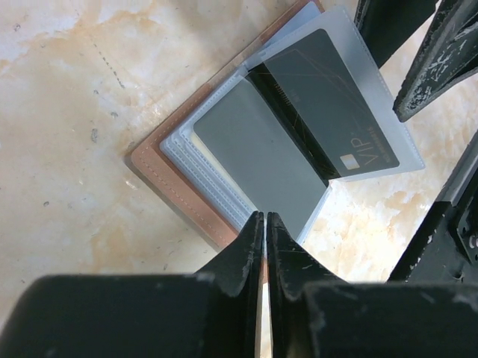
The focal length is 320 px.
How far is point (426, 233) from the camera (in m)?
0.300
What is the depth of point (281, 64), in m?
0.165
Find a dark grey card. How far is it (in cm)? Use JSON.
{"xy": [239, 130], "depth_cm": 16.3}
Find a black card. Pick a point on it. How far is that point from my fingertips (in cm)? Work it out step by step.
Where the fingertips would meet: at (265, 221), depth ~ 14.9 cm
Black card: at (302, 80), depth ~ 16.4 cm
Ahead = object depth - fingertip depth = 16.4 - 14.9 = 1.5 cm
Right of the fingertips ~ 1.9 cm
Down from the fingertips ~ -7.0 cm
Distance = sqrt(ahead**2 + right**2 + down**2) = sqrt(1.5**2 + 1.9**2 + (-7.0)**2) = 7.4 cm
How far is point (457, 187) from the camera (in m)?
0.327
